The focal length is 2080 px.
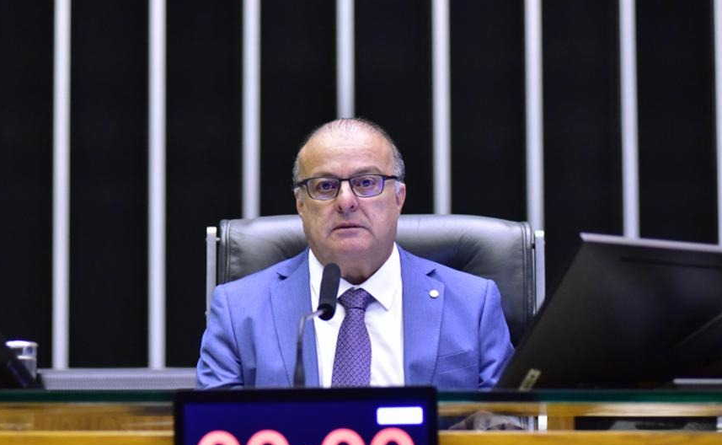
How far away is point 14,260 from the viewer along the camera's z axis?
6.30 meters

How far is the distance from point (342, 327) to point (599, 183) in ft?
7.35

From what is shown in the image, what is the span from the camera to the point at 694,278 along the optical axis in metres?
2.53

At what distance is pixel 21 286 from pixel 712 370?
13.0 ft

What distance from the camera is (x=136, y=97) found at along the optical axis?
634 centimetres

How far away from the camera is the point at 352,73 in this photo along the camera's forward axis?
20.6 ft

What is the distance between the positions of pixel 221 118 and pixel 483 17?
858 mm

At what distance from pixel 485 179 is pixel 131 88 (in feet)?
3.65

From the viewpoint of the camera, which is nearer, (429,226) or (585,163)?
(429,226)

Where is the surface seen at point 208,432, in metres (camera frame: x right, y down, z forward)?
(-0.15, 0.21, 2.05)

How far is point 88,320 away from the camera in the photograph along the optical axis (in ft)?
20.7

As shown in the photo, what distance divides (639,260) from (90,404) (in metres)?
0.73

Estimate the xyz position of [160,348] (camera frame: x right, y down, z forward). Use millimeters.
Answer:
(-592, 372, 6151)

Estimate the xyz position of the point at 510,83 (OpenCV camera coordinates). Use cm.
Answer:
(46, -43, 637)

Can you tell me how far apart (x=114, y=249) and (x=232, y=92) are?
0.60 metres

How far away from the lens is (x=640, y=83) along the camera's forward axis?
20.9 ft

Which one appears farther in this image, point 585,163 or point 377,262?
point 585,163

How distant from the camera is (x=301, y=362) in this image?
8.09 feet

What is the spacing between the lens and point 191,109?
249 inches

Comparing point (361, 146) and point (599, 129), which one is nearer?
point (361, 146)

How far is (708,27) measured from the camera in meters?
6.33
